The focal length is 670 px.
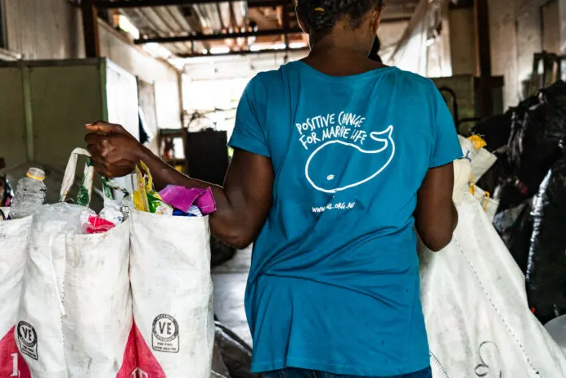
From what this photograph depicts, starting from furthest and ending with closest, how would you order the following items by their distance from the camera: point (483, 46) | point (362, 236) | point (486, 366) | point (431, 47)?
1. point (431, 47)
2. point (483, 46)
3. point (486, 366)
4. point (362, 236)

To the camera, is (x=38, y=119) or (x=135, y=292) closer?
(x=135, y=292)

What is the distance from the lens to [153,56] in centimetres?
1200

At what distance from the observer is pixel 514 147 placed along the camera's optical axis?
2999 millimetres

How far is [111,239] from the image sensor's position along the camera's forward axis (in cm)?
114

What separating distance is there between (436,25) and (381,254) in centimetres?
838

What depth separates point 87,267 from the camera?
114 centimetres

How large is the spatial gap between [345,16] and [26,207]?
2.34 feet

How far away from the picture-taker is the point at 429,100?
1131 millimetres

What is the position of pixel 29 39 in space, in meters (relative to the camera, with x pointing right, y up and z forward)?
(-2.35, 1.38, 6.23)

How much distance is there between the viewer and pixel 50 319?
118 centimetres

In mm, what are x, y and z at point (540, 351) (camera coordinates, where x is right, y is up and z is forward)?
(599, -378, 1531)

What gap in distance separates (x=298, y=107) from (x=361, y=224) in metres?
0.22

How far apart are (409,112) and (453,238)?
0.53 m

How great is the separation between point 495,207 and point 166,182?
909 mm

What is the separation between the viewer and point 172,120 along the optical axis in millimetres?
13428

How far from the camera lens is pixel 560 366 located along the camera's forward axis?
1531mm

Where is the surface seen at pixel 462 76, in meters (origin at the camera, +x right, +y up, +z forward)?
(1.68, 1.05, 6.21)

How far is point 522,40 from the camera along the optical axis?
8256 mm

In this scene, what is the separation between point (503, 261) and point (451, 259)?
0.50 ft

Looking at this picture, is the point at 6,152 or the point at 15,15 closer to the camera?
the point at 6,152

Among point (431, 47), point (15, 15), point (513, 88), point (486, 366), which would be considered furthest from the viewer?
point (431, 47)

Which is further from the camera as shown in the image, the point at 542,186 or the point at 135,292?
the point at 542,186
